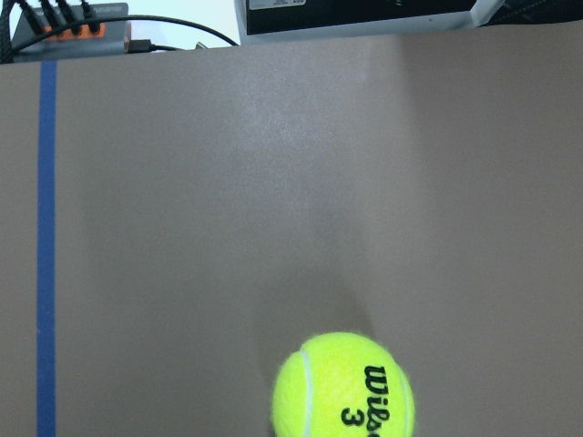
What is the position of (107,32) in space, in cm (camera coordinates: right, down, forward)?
(-14.9, -15.0, 33.9)

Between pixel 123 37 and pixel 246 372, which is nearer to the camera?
pixel 246 372

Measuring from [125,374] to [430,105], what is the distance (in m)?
0.258

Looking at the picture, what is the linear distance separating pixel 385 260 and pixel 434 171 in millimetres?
69

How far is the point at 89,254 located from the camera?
252 millimetres

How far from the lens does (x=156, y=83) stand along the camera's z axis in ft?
0.913

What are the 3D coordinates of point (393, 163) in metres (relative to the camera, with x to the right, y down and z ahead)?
(0.067, -0.035, 0.278)

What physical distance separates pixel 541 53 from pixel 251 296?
27.0 cm

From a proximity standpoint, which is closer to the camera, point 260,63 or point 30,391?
point 30,391

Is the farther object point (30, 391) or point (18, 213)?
point (18, 213)

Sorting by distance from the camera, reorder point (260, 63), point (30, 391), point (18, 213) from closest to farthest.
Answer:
1. point (30, 391)
2. point (18, 213)
3. point (260, 63)

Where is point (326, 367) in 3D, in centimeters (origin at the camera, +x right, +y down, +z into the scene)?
(1.6, 7.1, 19.7)

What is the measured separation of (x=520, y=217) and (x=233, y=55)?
0.220 metres

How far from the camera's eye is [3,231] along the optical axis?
251mm

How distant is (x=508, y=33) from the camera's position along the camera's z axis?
0.305 m

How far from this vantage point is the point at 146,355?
242mm

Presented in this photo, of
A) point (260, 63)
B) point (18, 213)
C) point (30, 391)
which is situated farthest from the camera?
point (260, 63)

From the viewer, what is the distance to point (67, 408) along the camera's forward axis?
0.233 metres

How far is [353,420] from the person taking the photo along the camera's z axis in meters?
0.185

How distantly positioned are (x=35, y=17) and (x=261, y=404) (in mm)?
327

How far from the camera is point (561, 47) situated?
1.005ft

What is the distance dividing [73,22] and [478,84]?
31.5cm

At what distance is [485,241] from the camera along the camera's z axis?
10.68 inches
